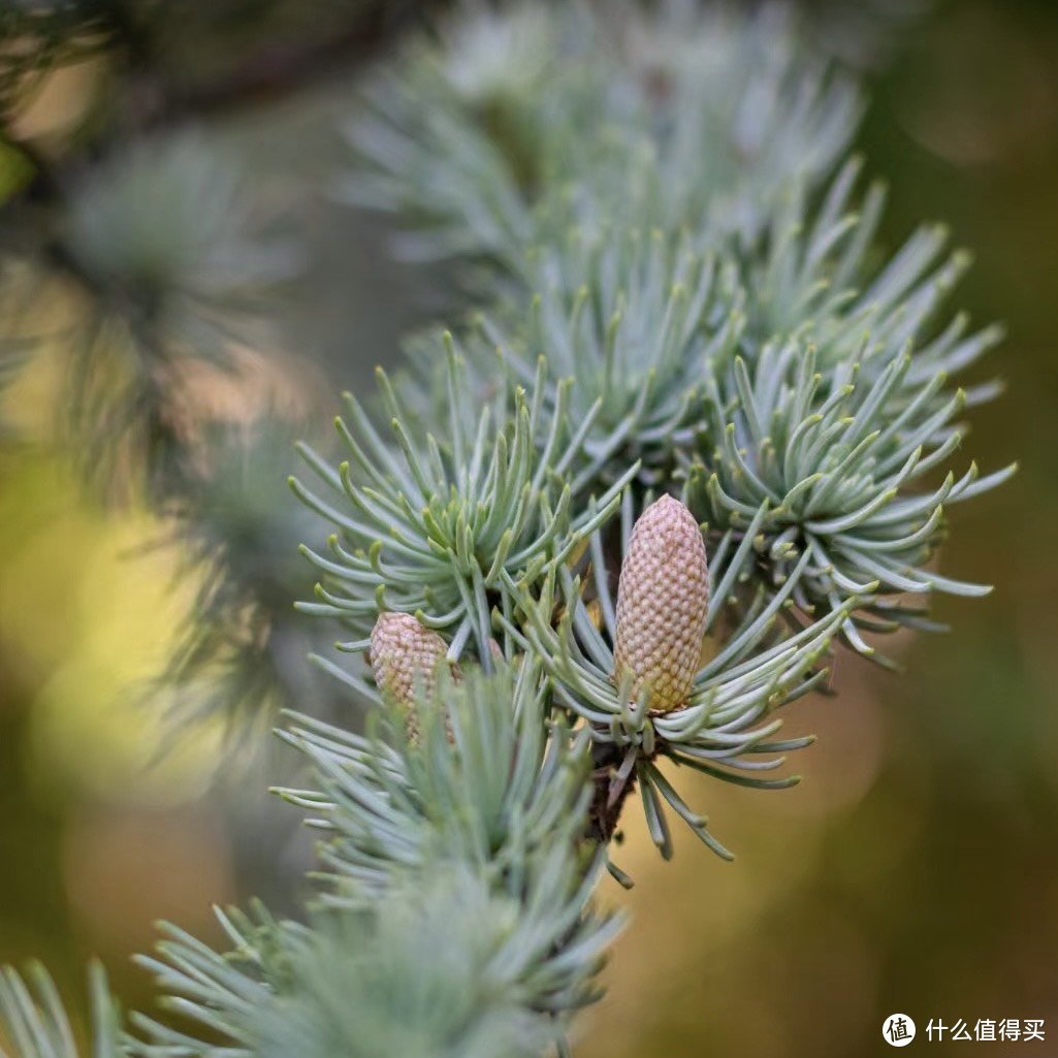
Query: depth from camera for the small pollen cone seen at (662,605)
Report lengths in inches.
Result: 8.3 inches.
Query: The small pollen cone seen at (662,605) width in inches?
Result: 0.4 inches.
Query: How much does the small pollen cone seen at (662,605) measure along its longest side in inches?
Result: 1.0 inches.
